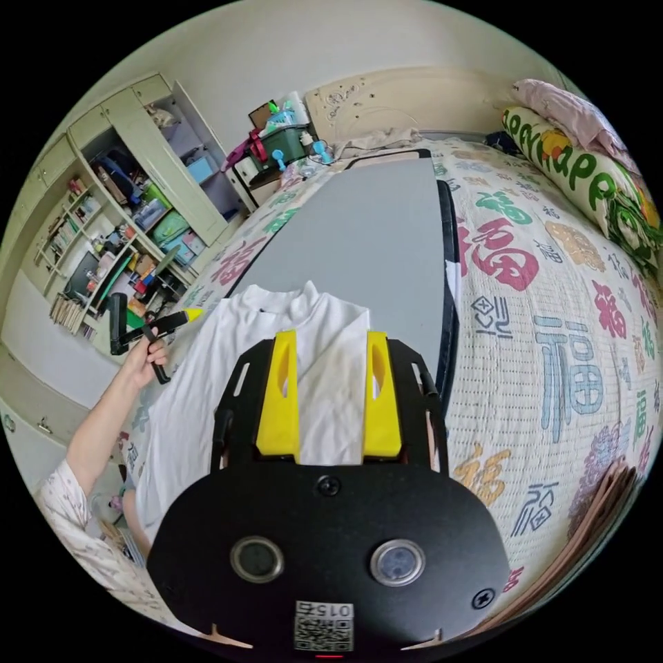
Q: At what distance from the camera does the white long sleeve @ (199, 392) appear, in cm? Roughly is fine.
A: About 33 cm
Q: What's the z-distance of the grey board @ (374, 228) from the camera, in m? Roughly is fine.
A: About 0.41 m
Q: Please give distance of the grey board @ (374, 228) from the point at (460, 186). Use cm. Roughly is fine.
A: About 38 cm
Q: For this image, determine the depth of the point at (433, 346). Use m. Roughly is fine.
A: About 0.23 m
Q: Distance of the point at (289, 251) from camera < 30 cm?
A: No
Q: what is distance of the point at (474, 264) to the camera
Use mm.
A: About 275 mm
